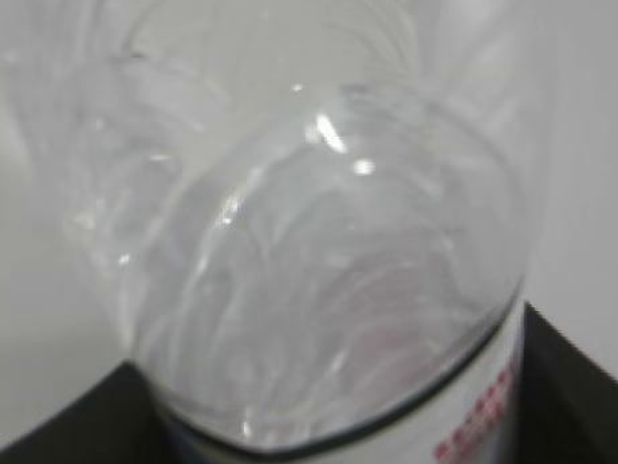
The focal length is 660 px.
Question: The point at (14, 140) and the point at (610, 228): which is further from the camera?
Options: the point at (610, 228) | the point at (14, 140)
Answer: the point at (610, 228)

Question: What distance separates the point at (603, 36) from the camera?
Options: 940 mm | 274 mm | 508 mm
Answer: 274 mm

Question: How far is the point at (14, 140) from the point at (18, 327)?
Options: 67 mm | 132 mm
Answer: 67 mm

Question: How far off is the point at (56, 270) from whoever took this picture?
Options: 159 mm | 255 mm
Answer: 255 mm

